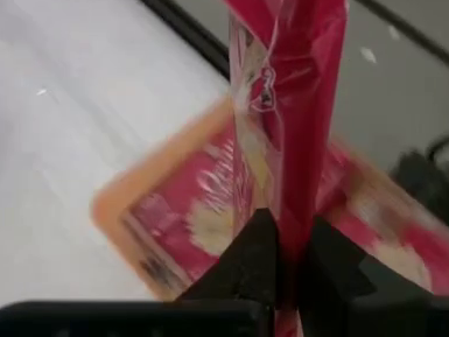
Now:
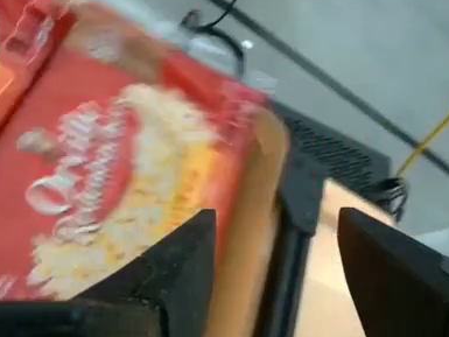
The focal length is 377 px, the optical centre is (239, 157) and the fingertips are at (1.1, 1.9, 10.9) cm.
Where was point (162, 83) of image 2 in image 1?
[400, 242]
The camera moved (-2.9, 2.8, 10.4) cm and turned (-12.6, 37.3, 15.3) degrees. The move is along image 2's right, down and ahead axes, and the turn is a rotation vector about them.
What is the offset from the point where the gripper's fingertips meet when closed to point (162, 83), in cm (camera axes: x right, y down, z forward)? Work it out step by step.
In image 1: (400, 242)
Lens distortion: small
Without the rotation = (400, 242) rotated by (12.6, -37.3, -15.3) degrees = (150, 144)
Shift in y = 144 - 83 = 61 px
Pixels from centre = 144 - 157 = -13 px
Depth = (focal length · move down - pixels from centre · move ahead) / shift = (377 · 2.8 - (-13) · 10.4) / 61 = (1055.6 - (-135.2)) / 61 = 1190.8 / 61 = 19.5 cm
Right of the camera = (x - centre x) · depth / focal length = (162 - 239) · 19.5 / 377 = -4.0 cm
Down from the camera = (y - centre y) · depth / focal length = (83 - 157) · 19.5 / 377 = -3.8 cm
Offset = (right, down, depth) - fingertips = (-4.0, -3.8, 19.5) - (1.1, 1.9, 10.9) = (-5.1, -5.7, 8.6) cm
Is that point where the fingertips would close? no
